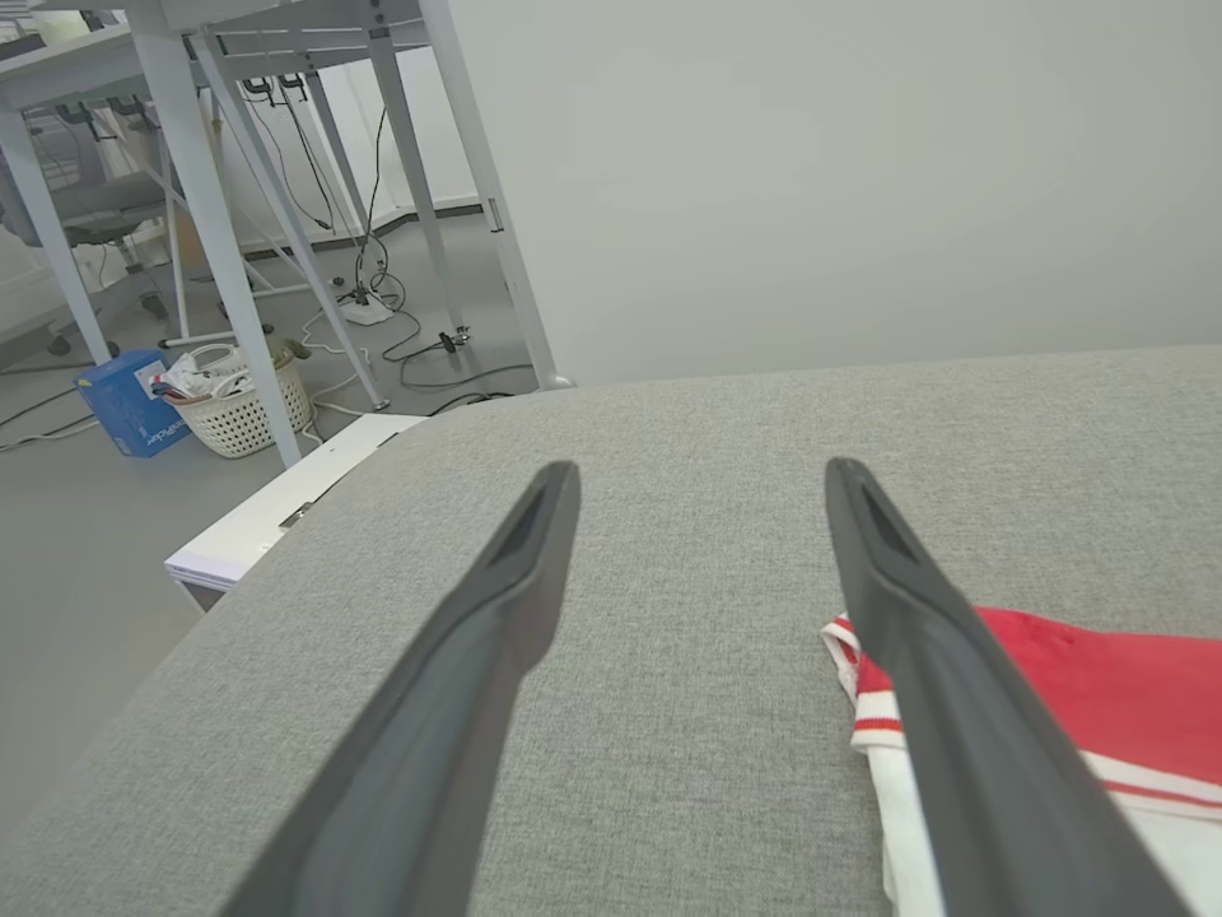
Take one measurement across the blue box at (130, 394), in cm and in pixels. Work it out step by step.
Physical span ≈ 21.9 cm
Edges: (114, 360), (158, 451)
Span in pixels = √((158 − 114)² + (451 − 360)²) = 101 px
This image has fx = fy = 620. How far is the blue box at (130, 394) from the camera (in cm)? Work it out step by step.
Distance = focal length × physical span ÷ span in pixels = 620 × 21.9 ÷ 101 = 134.4 cm
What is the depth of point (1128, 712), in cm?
18.7
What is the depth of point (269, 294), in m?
2.369
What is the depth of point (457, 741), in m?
0.063
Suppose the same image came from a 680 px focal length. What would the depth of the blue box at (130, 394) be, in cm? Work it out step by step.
Distance = focal length × physical span ÷ span in pixels = 680 × 21.9 ÷ 101 = 147.4 cm
